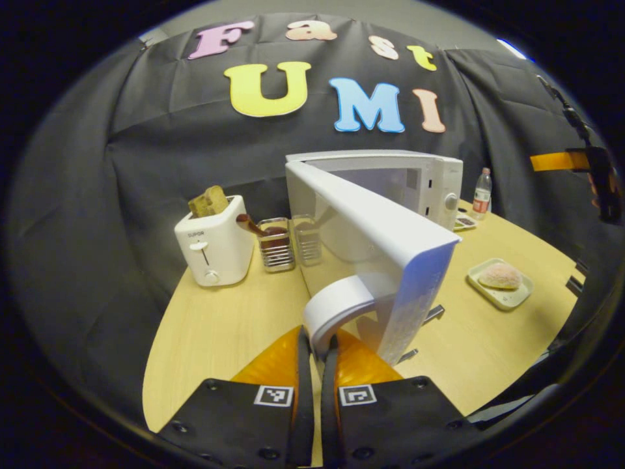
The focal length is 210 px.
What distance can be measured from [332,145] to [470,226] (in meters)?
0.65

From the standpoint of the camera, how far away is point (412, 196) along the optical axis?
50.0 cm

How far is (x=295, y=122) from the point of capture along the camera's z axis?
695 millimetres

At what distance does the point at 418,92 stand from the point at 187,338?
1.44m

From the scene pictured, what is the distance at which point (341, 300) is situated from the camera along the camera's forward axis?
112 mm

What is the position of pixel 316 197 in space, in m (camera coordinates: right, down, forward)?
(0.004, -0.039, 0.190)

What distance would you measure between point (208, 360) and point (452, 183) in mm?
685

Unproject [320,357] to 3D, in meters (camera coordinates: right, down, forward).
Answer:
(0.005, 0.086, 0.108)

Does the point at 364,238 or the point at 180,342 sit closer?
the point at 364,238

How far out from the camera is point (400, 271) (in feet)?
0.27

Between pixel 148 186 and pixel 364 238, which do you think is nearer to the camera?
pixel 364 238

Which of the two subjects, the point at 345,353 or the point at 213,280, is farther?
the point at 213,280

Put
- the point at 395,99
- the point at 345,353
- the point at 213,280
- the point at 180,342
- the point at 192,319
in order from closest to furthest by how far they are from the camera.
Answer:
1. the point at 345,353
2. the point at 180,342
3. the point at 192,319
4. the point at 213,280
5. the point at 395,99

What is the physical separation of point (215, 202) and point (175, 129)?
1.528ft

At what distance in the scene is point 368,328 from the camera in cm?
12.1

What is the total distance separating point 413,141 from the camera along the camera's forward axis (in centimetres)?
86.0

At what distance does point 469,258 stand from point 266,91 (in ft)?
3.15

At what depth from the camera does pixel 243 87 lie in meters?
0.58

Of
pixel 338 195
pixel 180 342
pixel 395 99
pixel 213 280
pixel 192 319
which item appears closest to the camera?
pixel 338 195

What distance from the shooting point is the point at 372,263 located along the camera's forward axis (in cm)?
10.5

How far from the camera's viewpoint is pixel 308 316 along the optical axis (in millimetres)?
116

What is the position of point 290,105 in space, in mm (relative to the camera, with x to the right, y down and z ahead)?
(-91, -571, 665)

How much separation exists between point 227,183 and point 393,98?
89.1 centimetres
